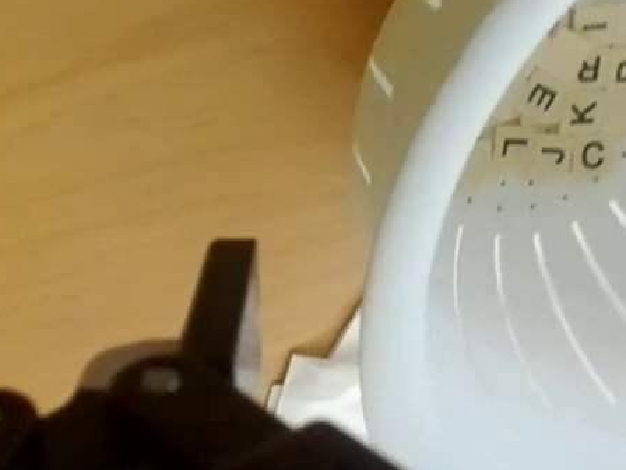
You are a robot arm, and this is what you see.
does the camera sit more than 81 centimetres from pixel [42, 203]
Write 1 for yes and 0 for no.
0
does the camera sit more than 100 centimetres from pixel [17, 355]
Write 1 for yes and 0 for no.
0
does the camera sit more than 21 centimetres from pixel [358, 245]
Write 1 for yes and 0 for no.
1
